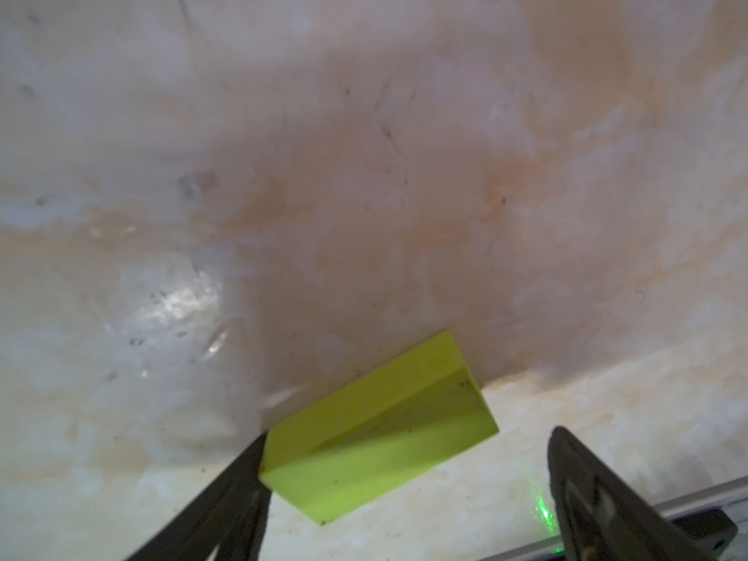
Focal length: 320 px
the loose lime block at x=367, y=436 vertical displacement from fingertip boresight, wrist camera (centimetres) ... 1.3 up
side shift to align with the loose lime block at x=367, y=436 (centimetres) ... 1.1 to the left
